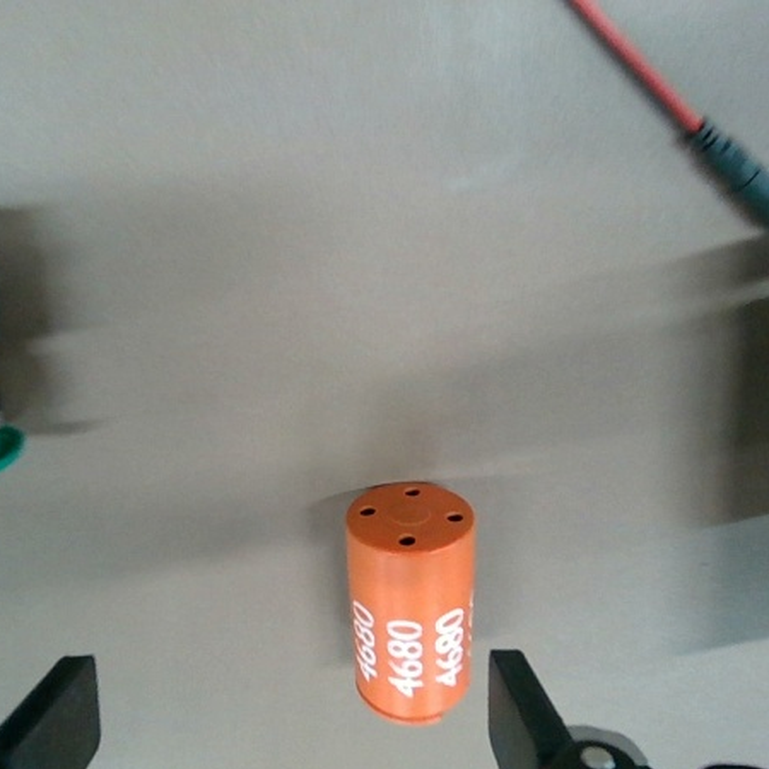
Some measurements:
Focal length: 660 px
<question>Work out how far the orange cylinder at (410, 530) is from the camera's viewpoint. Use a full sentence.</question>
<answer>In camera coordinates, the orange cylinder has a depth of 227 mm.</answer>
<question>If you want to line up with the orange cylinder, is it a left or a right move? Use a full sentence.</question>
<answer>The orange cylinder is positioned to the gripper's right.</answer>
